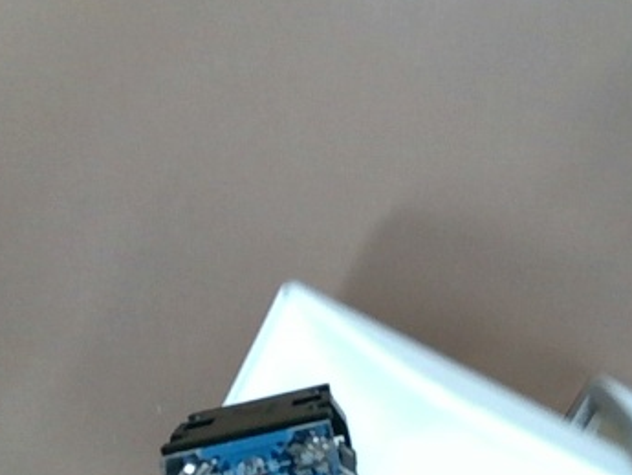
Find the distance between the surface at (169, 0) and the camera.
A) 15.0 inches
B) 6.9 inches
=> A
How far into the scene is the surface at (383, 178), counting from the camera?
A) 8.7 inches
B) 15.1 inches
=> B
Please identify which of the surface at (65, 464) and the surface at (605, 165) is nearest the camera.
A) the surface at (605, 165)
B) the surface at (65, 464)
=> A
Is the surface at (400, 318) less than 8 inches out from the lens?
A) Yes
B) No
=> B
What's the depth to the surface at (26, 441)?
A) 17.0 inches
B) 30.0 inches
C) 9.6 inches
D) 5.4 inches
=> A
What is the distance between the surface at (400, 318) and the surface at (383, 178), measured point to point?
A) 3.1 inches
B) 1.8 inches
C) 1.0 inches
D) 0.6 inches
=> A
